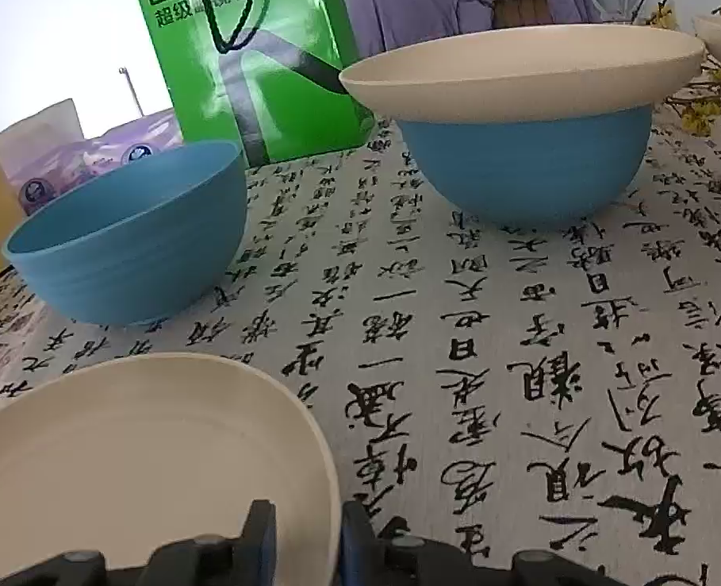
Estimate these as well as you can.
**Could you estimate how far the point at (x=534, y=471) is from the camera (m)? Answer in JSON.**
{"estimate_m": 0.173}

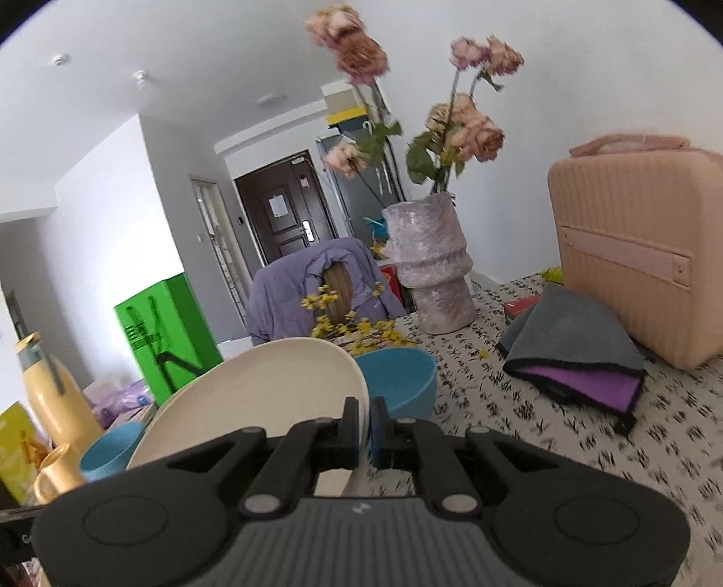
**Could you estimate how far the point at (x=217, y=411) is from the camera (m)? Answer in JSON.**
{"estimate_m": 0.208}

